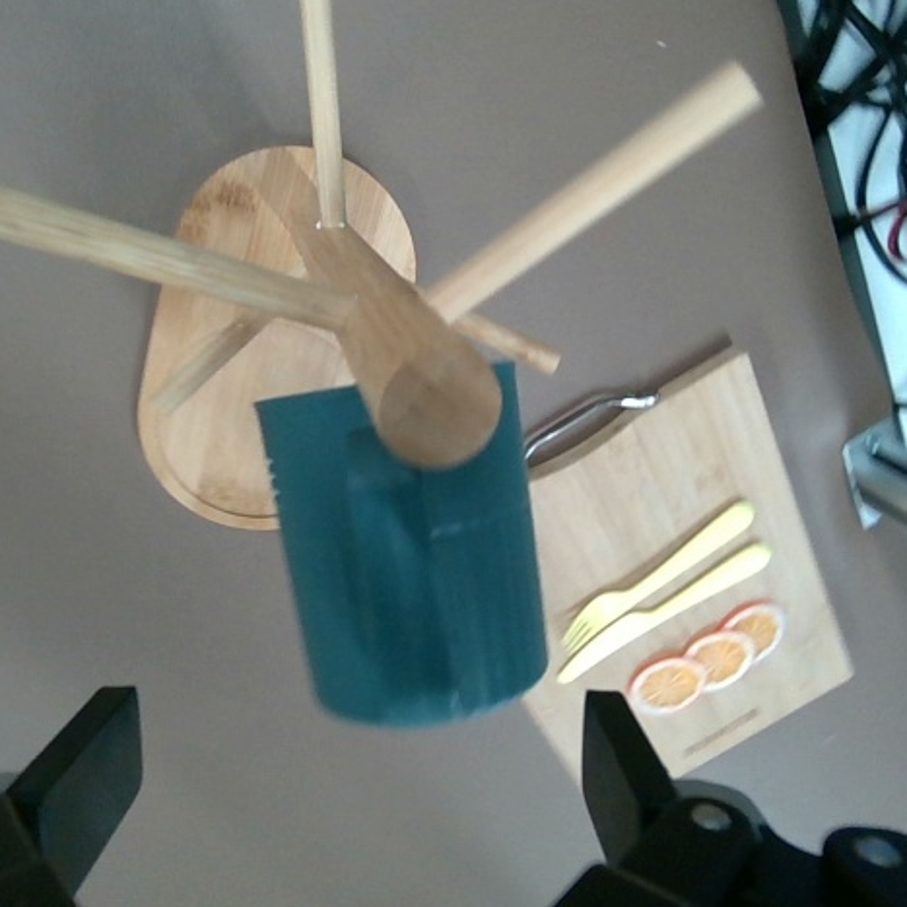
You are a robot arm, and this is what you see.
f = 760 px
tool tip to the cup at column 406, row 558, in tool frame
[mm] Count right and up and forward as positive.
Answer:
[10, 38, 6]
